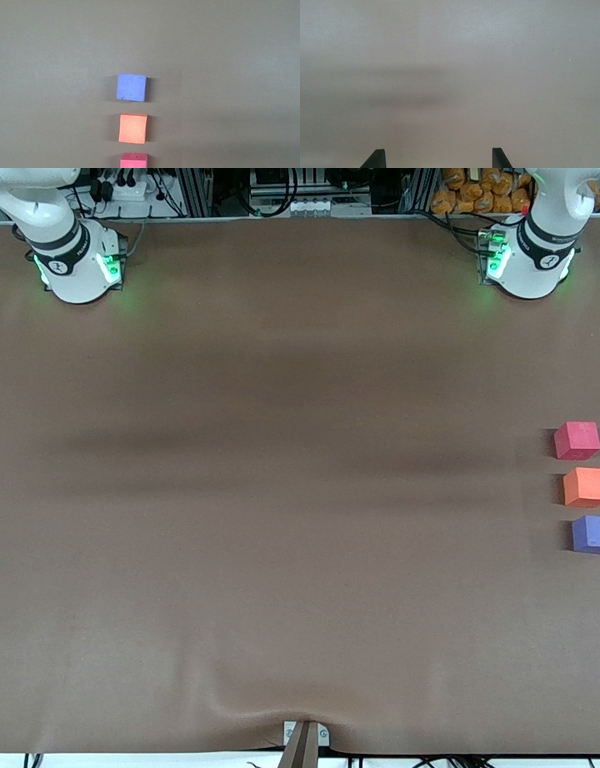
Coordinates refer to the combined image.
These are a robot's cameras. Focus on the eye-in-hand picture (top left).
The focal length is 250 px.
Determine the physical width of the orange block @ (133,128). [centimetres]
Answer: 6.0 cm.
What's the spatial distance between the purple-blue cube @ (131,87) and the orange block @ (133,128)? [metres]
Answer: 0.094 m.
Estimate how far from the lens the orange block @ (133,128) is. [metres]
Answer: 0.564 m.
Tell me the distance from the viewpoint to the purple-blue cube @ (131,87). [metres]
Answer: 0.551 m.
